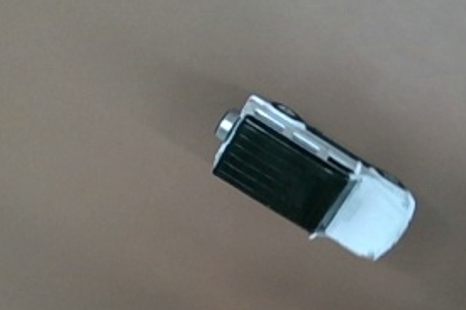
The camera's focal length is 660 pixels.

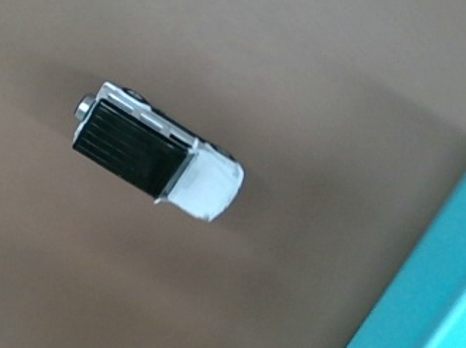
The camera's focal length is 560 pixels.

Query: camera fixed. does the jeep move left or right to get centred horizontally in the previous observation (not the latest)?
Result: left
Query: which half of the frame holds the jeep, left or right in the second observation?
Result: left
